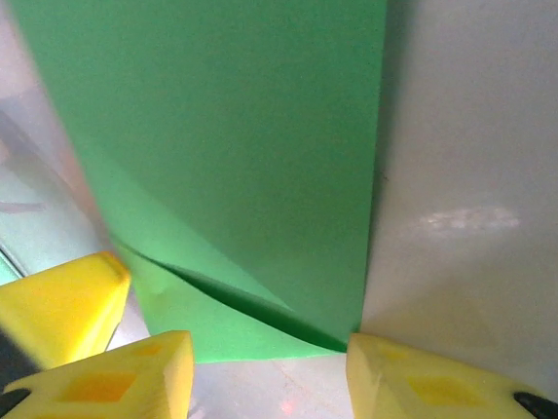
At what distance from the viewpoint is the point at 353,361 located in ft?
0.290

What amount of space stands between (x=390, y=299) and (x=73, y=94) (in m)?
0.101

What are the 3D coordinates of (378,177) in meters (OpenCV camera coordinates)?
(0.016, -0.005, 0.063)

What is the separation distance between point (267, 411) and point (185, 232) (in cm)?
9.9

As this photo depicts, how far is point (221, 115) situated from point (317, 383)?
0.288 ft

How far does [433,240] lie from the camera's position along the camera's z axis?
63mm

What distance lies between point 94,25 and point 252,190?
5.1cm

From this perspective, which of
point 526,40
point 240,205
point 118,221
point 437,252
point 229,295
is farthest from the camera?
point 118,221

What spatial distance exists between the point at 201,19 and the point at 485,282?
64 mm

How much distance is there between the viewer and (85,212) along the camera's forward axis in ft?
0.528

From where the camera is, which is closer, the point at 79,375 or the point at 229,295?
the point at 79,375

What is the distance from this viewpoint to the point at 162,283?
146mm

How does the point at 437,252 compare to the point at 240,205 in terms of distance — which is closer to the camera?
the point at 437,252

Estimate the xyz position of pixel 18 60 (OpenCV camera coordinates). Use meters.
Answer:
(-0.082, -0.047, 0.117)

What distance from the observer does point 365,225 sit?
2.75 inches

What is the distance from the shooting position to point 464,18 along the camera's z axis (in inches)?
1.71

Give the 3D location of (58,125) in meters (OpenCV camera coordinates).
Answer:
(-0.075, -0.029, 0.126)

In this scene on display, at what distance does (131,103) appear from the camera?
92mm

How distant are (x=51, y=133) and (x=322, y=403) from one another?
0.134 metres

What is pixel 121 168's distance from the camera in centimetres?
11.6

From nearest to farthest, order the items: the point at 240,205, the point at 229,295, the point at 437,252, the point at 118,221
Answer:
1. the point at 437,252
2. the point at 240,205
3. the point at 229,295
4. the point at 118,221

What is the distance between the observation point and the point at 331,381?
11.3cm

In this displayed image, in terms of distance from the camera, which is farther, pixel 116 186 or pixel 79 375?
pixel 116 186
